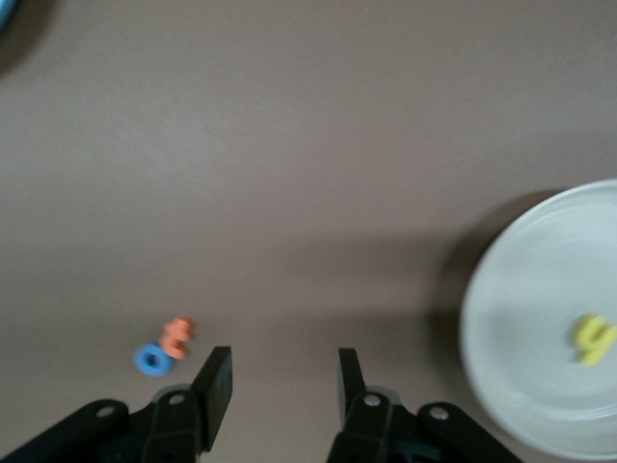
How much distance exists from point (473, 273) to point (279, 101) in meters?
0.190

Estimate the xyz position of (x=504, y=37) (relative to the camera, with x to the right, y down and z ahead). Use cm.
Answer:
(13.5, -13.6, 25.7)

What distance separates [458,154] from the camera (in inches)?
10.50

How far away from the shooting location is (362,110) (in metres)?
0.265

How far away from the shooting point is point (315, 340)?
0.939ft

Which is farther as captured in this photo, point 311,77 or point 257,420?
point 257,420

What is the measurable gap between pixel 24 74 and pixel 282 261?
23.2cm

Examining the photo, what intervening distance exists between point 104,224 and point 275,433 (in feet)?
0.692

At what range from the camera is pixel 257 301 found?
284mm

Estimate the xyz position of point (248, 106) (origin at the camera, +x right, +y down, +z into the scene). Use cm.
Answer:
(-4.5, -9.1, 26.7)

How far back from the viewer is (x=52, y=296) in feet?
0.946

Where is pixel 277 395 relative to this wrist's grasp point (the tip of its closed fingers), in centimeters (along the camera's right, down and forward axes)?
(-1.6, 6.9, 12.9)

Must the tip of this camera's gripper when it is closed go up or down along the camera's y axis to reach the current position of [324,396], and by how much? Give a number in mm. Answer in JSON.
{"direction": "down", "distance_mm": 69}

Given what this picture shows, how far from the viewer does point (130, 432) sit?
10.7 cm

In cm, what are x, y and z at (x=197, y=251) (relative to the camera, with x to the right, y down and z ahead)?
(-8.6, 1.4, 28.1)

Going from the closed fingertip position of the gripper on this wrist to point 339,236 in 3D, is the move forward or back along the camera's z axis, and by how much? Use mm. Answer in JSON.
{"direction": "forward", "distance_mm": 112}

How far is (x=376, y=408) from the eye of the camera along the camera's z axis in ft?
0.365

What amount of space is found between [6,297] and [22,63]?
0.582 ft

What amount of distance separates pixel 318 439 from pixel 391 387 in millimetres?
73

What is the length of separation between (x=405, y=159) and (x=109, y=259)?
0.769 ft

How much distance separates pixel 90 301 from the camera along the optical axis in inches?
11.33

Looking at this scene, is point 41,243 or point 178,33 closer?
point 178,33

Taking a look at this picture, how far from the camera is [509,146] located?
265 millimetres

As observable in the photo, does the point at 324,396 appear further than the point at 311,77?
Yes

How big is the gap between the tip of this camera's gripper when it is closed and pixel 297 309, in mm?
120
